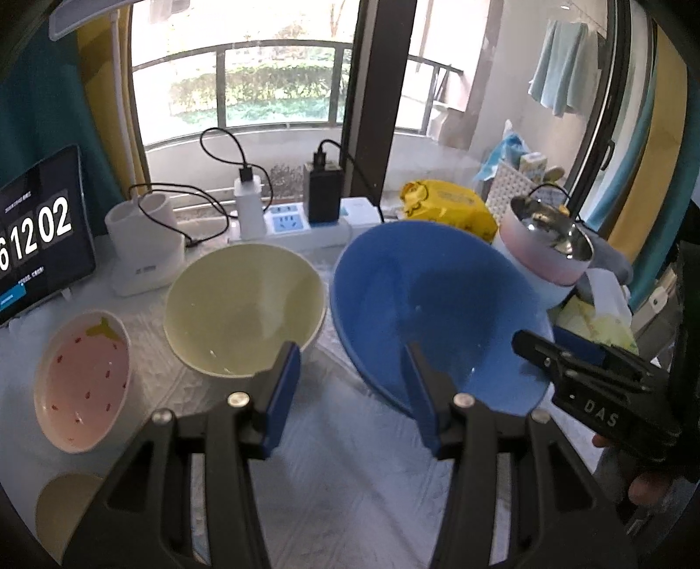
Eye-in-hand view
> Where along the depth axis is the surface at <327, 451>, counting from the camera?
16.4 centimeters.
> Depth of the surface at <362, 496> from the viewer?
14.1 centimeters.
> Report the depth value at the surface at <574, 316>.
22.5 centimeters.
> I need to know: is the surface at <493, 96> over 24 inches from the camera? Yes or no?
Yes.
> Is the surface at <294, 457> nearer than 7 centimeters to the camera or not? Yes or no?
No.
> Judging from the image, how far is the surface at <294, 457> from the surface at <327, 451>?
2.4 centimeters.
